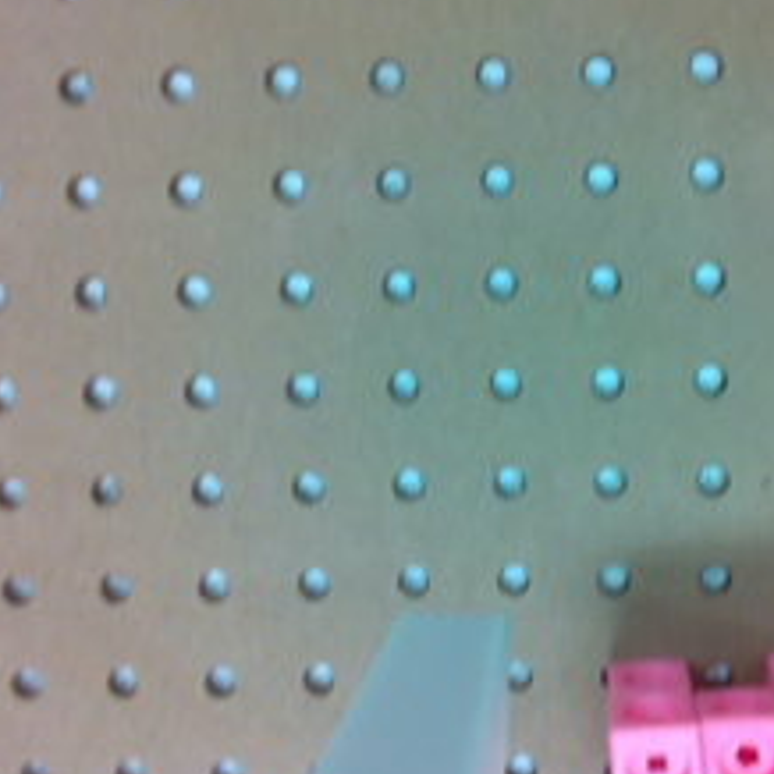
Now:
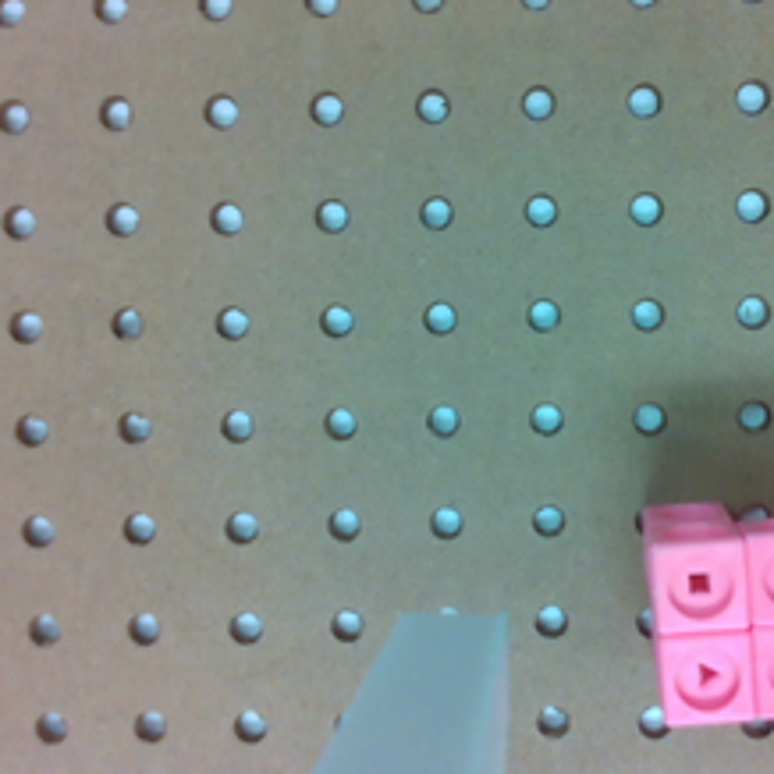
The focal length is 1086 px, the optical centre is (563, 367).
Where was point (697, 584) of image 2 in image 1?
[655, 765]
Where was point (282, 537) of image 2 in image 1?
[267, 691]
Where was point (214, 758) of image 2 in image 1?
out of view
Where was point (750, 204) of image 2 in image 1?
[709, 377]
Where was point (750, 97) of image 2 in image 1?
[707, 279]
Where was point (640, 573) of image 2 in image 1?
[608, 726]
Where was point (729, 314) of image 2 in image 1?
[690, 481]
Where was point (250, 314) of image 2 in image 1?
[233, 481]
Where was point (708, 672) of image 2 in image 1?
out of view
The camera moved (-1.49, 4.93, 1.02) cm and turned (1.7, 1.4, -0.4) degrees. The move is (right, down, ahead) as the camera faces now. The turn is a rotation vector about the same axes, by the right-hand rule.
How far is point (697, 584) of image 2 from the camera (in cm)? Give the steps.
Match in image 1: (655, 765)
Lens distortion: small
Without the rotation = (655, 765) rotated by (-1.7, -1.4, 0.4) degrees = (626, 802)
Shift in y = 802 - 584 = 218 px
Pixels from centre = 802 - 367 = 435 px
Depth = (focal length · move down - pixels from centre · move ahead) / shift = (1086 · 4.93 - 435 · 1.02) / 218 = (5353.98 - 443.7) / 218 = 4910.28 / 218 = 22.5 cm
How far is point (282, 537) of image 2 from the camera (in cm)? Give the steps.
Match in image 1: (267, 691)
Lens distortion: small
Without the rotation = (267, 691) rotated by (-1.7, -1.4, 0.4) degrees = (233, 727)
Shift in y = 727 - 537 = 190 px
Pixels from centre = 727 - 367 = 360 px
Depth = (focal length · move down - pixels from centre · move ahead) / shift = (1086 · 4.93 - 360 · 1.02) / 190 = (5353.98 - 367.2) / 190 = 4986.78 / 190 = 26.2 cm
